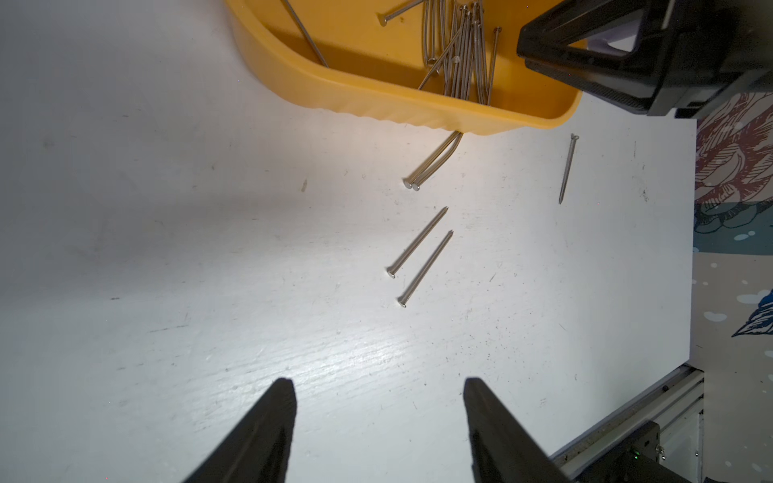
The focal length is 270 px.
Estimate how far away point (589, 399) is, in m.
0.347
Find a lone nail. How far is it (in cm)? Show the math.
Position in the image: (567, 167)
Endpoints: (562, 201), (575, 135)
Size in pixels = √((575 − 562)² + (201 − 135)²) = 67 px
Actual size ≈ 7.5 cm
Distance = focal length × actual size / size in pixels = 270 × 7.5 / 67 = 30.2 cm
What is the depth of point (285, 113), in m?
0.171
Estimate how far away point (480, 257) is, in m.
0.252
